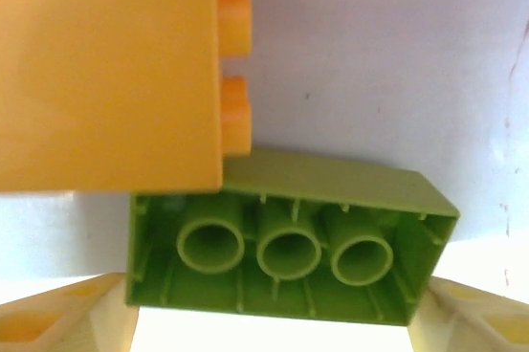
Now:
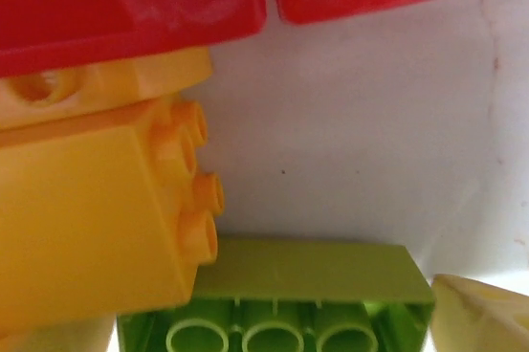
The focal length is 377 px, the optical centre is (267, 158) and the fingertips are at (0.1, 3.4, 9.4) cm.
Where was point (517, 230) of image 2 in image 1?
[504, 194]
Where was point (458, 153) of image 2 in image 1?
[474, 108]
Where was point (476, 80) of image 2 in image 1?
[508, 37]
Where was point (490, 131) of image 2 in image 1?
[507, 91]
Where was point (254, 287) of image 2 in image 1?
[280, 186]
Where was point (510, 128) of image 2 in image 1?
[526, 92]
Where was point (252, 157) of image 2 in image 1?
[280, 73]
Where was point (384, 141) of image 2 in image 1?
[410, 80]
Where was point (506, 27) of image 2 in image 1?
out of view
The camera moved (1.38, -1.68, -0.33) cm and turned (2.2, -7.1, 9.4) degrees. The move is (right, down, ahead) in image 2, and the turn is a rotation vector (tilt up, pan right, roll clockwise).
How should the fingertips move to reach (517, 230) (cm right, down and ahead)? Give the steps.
In image 1: (504, 194)
Lens distortion: small
Without the rotation = (504, 194) rotated by (-2.2, 7.1, -9.4) degrees = (580, 166)
Parallax in y = 166 - 230 = -64 px
Pixels from centre = 166 - 158 = 8 px
Depth = (focal length · move down - pixels from centre · move ahead) / parallax = (377 · (-1.68) - 8 · (-0.33)) / (-64) = (-633.36 - (-2.64)) / (-64) = -630.72 / (-64) = 9.9 cm
Right of the camera = (x - centre x) · depth / focal length = (517 - 267) · 9.9 / 377 = 6.6 cm
Down from the camera = (y - centre y) · depth / focal length = (230 - 158) · 9.9 / 377 = 1.9 cm
Offset = (right, down, depth) - fingertips = (6.6, 1.9, 9.9) - (0.1, 3.4, 9.4) = (6.5, -1.5, 0.5) cm
Between the fingers? no
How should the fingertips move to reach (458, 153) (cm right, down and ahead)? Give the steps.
In image 1: (474, 108)
Lens distortion: small
Without the rotation = (474, 108) rotated by (-2.2, 7.1, -9.4) degrees = (527, 80)
Parallax in y = 80 - 153 = -73 px
Pixels from centre = 80 - 158 = -78 px
Depth = (focal length · move down - pixels from centre · move ahead) / parallax = (377 · (-1.68) - (-78) · (-0.33)) / (-73) = (-633.36 - 25.74) / (-73) = -659.1 / (-73) = 9.0 cm
Right of the camera = (x - centre x) · depth / focal length = (458 - 267) · 9.0 / 377 = 4.6 cm
Down from the camera = (y - centre y) · depth / focal length = (153 - 158) · 9.0 / 377 = -0.1 cm
Offset = (right, down, depth) - fingertips = (4.6, -0.1, 9.0) - (0.1, 3.4, 9.4) = (4.5, -3.5, -0.4) cm
Between the fingers? no
